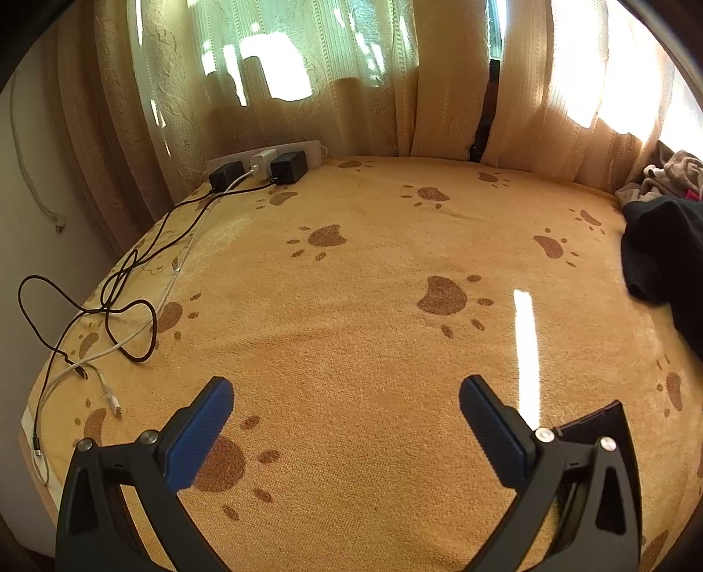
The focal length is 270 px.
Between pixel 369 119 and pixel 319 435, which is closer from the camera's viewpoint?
pixel 319 435

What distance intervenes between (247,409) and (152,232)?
40.2cm

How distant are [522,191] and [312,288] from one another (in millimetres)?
351

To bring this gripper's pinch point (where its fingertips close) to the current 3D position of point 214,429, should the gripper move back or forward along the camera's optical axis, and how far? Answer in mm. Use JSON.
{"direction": "back", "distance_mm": 45}

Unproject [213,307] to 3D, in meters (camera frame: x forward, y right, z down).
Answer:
(0.227, -0.121, 0.007)

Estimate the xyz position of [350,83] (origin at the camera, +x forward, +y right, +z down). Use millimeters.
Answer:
(361, 9, -380)

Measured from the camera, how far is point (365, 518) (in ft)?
0.345

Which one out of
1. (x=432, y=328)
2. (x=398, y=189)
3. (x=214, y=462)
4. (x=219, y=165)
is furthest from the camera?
(x=219, y=165)

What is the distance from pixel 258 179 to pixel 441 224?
32.0 cm

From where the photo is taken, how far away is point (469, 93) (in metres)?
0.294

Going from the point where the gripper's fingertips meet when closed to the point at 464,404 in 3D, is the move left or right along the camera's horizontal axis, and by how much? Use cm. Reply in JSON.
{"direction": "right", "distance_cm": 4.9}

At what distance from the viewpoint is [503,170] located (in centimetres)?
37.9

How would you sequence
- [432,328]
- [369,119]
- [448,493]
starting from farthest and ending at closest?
[369,119] → [432,328] → [448,493]

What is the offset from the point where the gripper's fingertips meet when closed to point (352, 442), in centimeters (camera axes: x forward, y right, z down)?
(0.7, 0.4, 4.5)

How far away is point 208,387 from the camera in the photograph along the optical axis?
0.301ft

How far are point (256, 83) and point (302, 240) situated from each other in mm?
383

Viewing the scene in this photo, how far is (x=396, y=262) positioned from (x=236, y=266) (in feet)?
0.531

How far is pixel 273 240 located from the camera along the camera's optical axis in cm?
28.8

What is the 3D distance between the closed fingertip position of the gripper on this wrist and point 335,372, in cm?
4.2

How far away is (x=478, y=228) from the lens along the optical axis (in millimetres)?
264

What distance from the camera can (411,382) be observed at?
0.158 metres

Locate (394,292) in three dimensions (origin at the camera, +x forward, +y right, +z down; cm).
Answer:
(21.2, 3.8, -0.6)

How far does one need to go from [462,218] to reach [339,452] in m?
0.269

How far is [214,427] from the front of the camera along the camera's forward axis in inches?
3.35

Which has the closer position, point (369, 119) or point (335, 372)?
point (335, 372)

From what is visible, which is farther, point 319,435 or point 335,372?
point 335,372

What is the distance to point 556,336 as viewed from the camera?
160 millimetres
